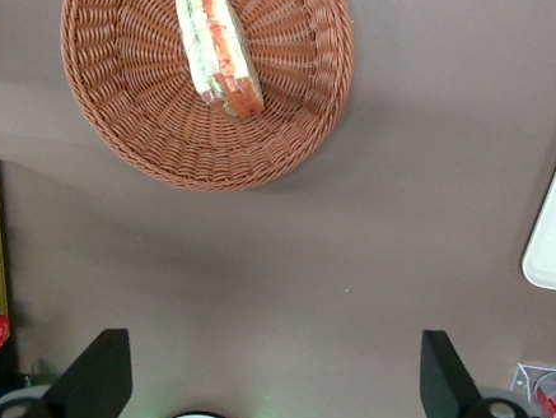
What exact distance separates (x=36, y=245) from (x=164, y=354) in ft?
0.746

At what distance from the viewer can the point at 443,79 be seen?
0.527 meters

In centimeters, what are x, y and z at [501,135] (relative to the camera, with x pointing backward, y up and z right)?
(-54.4, 8.4, 25.7)

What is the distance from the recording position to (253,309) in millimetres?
675

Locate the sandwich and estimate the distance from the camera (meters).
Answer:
[219, 46], 0.439 meters

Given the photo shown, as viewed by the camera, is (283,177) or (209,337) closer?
(283,177)

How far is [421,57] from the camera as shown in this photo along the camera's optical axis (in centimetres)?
52.1

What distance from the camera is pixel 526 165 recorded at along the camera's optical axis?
0.554 m

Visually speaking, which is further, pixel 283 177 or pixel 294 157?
pixel 283 177

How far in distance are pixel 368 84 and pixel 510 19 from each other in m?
0.165

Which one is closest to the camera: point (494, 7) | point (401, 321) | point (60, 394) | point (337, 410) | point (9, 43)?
point (60, 394)

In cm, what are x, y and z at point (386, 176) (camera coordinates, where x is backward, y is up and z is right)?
(-58.0, 3.9, 12.9)

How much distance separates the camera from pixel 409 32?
511 mm

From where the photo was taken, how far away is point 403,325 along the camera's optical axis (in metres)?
0.660

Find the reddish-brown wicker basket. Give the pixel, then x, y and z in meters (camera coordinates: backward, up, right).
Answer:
[136, 115], at (-0.562, 0.106, -0.158)

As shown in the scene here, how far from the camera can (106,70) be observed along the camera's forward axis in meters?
0.540

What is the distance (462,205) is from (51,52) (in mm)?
509

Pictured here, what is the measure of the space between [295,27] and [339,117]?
0.368ft

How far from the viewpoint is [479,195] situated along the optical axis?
1.889ft
